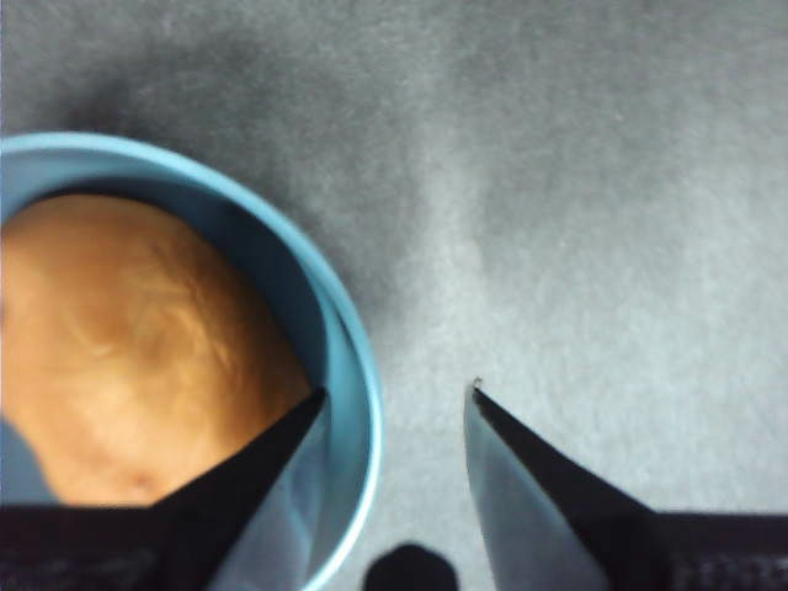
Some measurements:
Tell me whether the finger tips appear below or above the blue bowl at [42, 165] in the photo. below
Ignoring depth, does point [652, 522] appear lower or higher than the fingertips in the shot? lower
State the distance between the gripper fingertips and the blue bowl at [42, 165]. 93 millimeters
